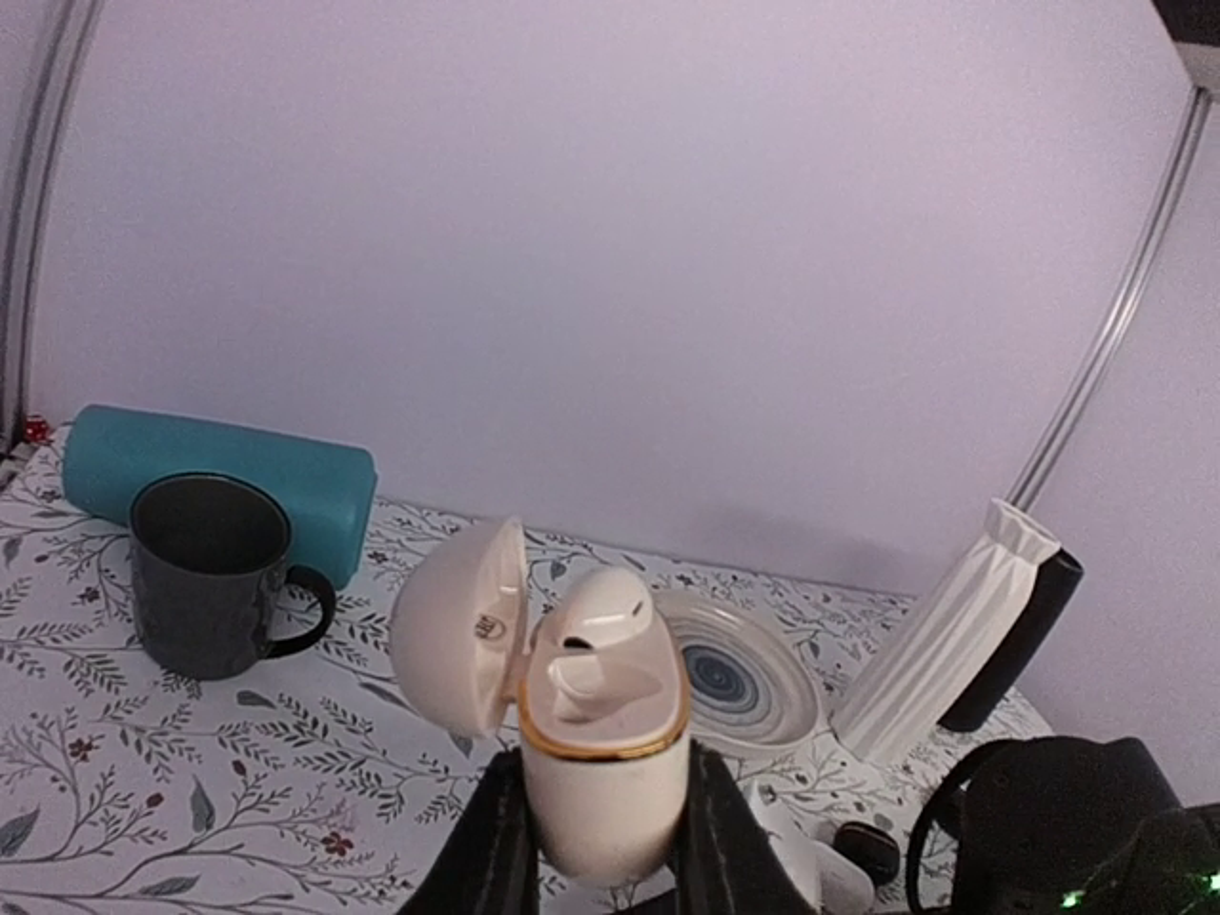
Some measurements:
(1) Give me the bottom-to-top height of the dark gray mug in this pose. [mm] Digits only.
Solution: 87
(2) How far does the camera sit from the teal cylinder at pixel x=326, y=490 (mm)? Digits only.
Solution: 376
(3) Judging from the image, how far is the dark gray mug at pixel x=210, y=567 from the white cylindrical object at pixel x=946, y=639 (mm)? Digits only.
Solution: 513
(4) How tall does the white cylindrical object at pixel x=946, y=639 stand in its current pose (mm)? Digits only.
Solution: 234
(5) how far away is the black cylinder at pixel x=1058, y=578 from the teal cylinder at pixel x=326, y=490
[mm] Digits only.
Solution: 633
